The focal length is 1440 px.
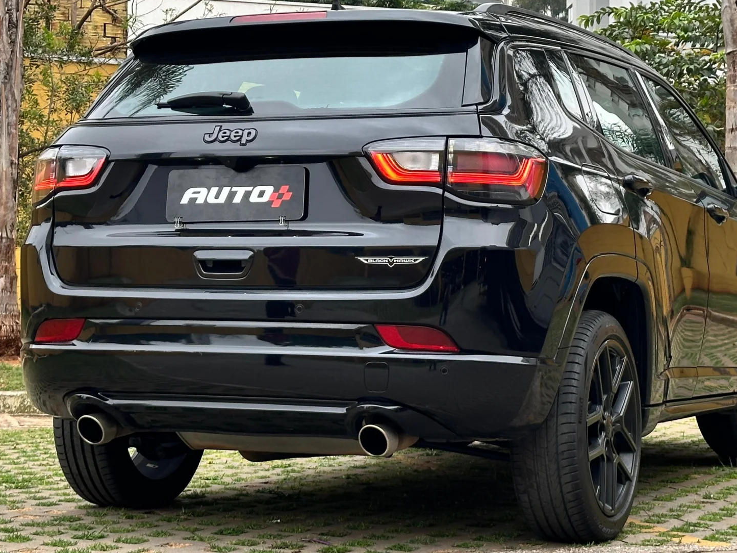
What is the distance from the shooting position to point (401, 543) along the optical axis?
5.18 m

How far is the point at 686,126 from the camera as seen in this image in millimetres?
6810

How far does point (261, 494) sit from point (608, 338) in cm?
204

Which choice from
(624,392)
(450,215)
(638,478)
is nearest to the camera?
(450,215)

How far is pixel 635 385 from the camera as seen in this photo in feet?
17.5

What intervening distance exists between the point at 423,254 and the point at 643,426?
149cm

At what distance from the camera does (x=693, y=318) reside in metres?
5.95

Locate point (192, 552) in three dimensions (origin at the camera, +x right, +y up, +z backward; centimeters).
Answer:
(-60, -94, -495)

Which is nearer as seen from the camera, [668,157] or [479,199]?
[479,199]

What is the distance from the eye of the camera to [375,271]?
14.8ft

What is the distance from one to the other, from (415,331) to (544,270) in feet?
1.54

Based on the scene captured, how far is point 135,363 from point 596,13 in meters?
14.4

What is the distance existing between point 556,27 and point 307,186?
1.57 meters

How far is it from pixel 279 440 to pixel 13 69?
33.8 feet

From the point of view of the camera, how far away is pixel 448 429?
4576mm

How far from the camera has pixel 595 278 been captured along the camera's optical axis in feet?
16.0

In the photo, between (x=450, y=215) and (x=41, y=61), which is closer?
(x=450, y=215)

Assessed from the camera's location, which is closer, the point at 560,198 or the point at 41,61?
the point at 560,198

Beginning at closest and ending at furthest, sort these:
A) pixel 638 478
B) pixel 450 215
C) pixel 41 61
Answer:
pixel 450 215, pixel 638 478, pixel 41 61

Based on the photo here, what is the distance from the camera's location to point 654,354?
5.45 metres

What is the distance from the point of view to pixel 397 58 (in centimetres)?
491

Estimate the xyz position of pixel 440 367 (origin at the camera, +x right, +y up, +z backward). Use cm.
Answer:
(22, -28, -445)

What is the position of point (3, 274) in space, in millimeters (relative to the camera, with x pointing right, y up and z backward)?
(-3615, 20, -14462)
